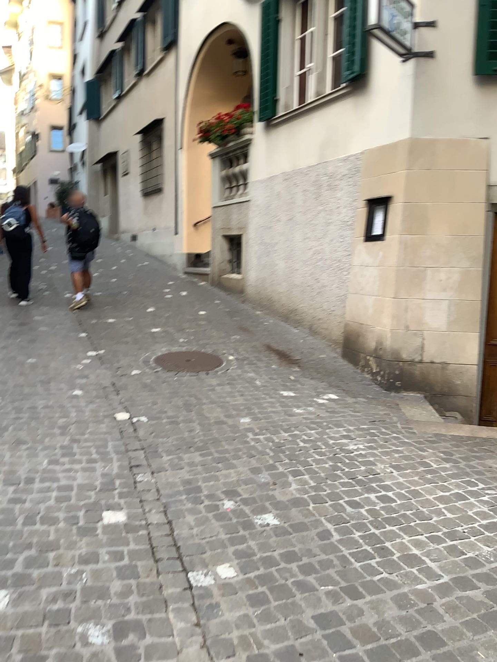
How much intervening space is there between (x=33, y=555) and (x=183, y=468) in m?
1.10

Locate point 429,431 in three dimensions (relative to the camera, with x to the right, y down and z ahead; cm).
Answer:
(133, 79, 404)

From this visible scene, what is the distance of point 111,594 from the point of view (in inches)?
82.7

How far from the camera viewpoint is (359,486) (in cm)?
308

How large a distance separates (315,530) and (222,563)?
19.9 inches

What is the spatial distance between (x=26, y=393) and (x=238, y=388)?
1.74 m

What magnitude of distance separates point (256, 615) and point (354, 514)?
0.89 meters

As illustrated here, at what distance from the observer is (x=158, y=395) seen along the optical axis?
4.53m

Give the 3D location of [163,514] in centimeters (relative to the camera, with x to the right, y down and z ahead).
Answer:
(-41, 94, 272)

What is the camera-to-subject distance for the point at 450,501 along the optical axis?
2.89 metres

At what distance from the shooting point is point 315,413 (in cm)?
432

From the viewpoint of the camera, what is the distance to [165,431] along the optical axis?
12.4 ft

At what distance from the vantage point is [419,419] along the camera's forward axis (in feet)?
14.3

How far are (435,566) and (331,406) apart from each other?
2.27 metres

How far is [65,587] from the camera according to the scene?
2109mm

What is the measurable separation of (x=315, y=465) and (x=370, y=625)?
1397mm

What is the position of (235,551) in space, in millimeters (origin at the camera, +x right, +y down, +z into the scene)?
(-52, 1000, 2434)

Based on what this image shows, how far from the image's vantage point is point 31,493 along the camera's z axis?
111 inches
